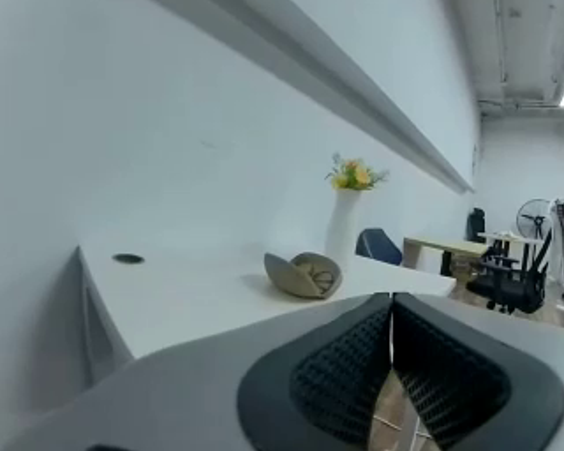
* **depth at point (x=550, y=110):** 297.0 cm.
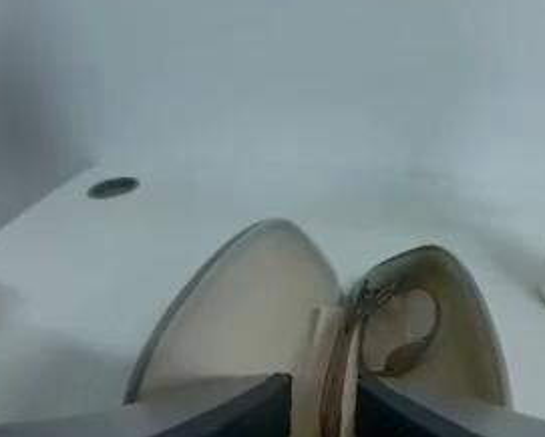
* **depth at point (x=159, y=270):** 24.4 cm.
